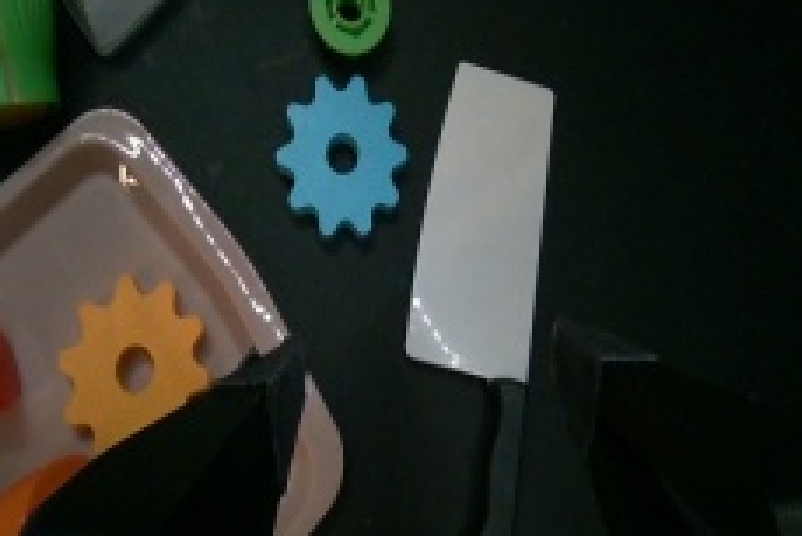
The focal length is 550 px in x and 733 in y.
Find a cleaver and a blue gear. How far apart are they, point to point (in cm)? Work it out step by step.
Cleaver: pixel (478, 264), depth ≈ 25.9 cm
Blue gear: pixel (344, 152), depth ≈ 26.1 cm
Gap in the image plane ≈ 7.4 cm
Depth gap = 26.1 - 25.9 = 0.2 cm
Distance = √(gap in the image plane² + depth gap²) = √(7.4² + 0.2²) = 7.4 cm
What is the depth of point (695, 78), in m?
0.298
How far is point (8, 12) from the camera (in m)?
0.214
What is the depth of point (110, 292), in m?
0.232
